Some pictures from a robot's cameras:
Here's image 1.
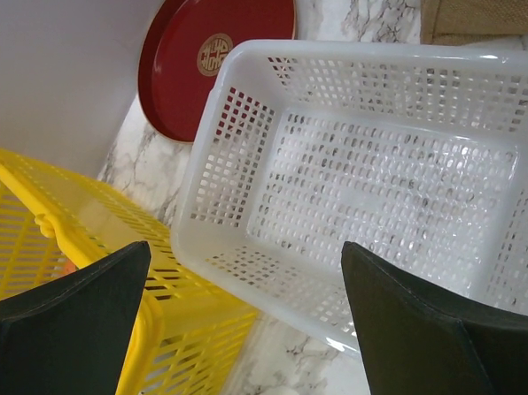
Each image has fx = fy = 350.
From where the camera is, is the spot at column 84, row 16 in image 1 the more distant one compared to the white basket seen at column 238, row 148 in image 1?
yes
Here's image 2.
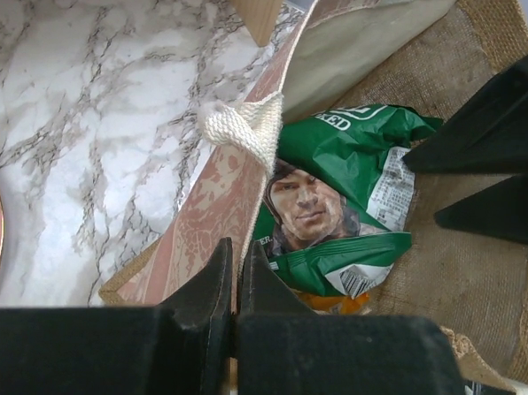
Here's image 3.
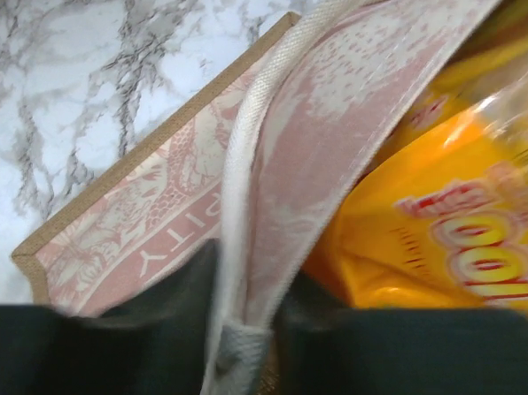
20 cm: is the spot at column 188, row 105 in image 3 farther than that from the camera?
yes
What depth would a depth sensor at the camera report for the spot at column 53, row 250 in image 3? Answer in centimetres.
approx. 32.1 cm
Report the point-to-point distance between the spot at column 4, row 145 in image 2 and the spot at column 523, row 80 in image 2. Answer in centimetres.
approx. 45.7 cm
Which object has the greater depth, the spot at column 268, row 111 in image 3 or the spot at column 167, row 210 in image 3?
the spot at column 167, row 210 in image 3
